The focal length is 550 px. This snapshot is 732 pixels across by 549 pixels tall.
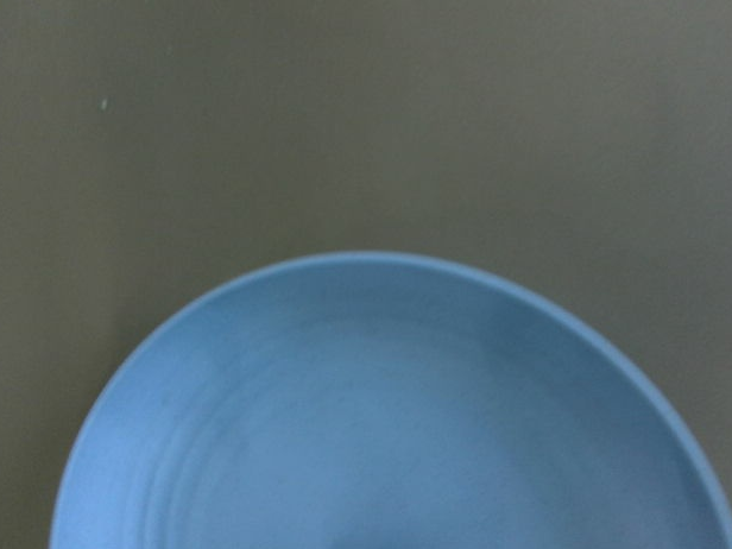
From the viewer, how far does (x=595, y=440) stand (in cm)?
17.5

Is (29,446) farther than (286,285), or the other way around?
(29,446)

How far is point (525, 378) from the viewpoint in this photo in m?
0.182

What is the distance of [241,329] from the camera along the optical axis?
7.66 inches

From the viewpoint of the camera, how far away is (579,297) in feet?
0.607

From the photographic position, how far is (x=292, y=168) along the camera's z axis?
0.678ft

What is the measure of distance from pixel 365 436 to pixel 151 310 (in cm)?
9.8

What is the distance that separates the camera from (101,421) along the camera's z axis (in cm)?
19.4

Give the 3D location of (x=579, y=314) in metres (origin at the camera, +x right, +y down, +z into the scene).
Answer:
(0.072, 0.013, 0.185)

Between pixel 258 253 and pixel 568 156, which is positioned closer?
pixel 568 156

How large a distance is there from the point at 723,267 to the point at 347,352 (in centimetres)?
12.6

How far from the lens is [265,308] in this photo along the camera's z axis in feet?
0.625

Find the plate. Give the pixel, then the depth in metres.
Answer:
[387, 418], 0.196 metres

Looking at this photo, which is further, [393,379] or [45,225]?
[45,225]

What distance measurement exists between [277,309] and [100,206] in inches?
3.66

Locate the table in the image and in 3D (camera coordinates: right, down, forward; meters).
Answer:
(339,111), at (-0.010, -0.060, 0.203)

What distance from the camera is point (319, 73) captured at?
0.205 m

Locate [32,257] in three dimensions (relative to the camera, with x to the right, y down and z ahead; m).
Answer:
(-0.140, -0.007, 0.230)

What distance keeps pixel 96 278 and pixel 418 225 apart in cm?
13.3
